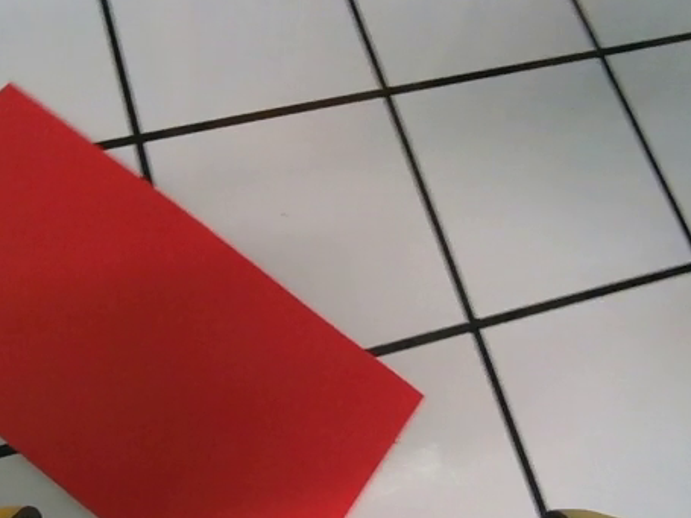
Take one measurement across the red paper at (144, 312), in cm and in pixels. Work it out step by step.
Actual span ≈ 9.6 cm
Edge pixels: (27, 457), (210, 231)
Span in pixels = √((210 - 27)² + (457 - 231)²) = 291 px
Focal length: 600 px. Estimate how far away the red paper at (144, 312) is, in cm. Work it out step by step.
Depth = focal length · actual span / span in pixels = 600 · 9.6 / 291 = 19.8 cm
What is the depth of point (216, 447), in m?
0.195
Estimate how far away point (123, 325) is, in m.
0.203
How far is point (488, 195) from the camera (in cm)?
23.1
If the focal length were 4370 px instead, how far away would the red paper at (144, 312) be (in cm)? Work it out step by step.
Depth = focal length · actual span / span in pixels = 4370 · 9.6 / 291 = 144.2 cm
